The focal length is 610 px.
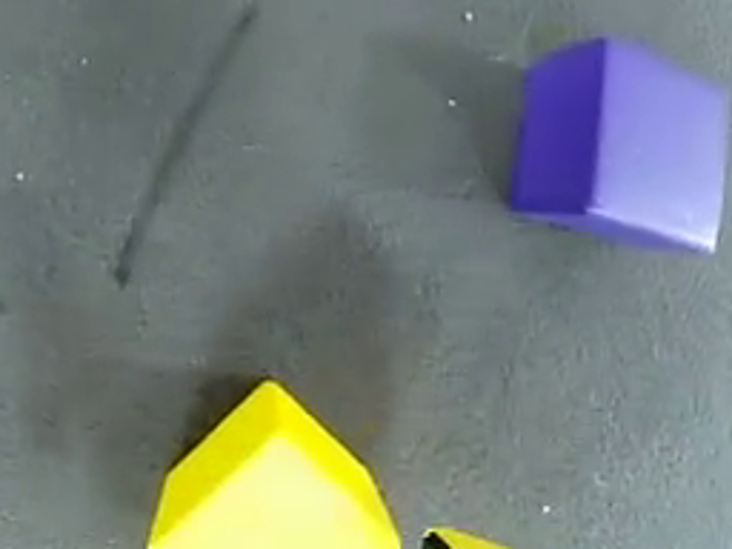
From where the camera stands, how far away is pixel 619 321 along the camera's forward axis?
12.6 cm

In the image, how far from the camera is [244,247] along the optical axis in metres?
0.108

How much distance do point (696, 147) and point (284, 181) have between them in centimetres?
7.3

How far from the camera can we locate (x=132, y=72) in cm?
10.0

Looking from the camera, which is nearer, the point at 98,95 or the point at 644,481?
the point at 98,95

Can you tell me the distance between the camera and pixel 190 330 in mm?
107

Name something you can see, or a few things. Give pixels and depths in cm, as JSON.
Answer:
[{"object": "purple cube", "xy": [621, 147], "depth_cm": 8.7}]

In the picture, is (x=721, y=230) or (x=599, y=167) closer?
(x=599, y=167)

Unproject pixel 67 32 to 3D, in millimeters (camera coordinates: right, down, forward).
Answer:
(-53, -47, 97)

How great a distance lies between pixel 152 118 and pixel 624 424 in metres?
0.120

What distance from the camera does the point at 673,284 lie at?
0.420ft

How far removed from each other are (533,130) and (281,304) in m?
0.057

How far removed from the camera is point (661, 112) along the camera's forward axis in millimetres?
88

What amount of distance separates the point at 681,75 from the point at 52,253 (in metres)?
0.116

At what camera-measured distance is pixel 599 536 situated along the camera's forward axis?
132 mm

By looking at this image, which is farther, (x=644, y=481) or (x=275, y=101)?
(x=644, y=481)

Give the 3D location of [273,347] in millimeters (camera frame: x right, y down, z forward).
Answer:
(-17, 13, 111)

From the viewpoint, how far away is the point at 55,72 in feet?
0.319
